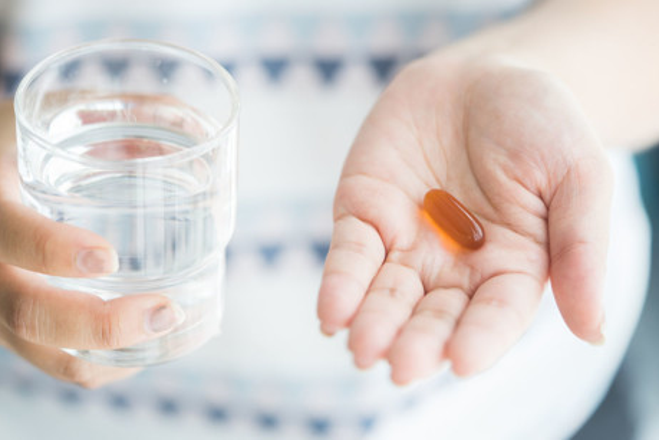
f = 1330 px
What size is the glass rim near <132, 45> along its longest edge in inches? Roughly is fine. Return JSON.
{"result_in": 3}
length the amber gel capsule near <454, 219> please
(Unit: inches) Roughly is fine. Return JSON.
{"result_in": 1}
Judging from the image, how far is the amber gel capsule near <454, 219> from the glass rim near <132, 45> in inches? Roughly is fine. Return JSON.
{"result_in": 5}
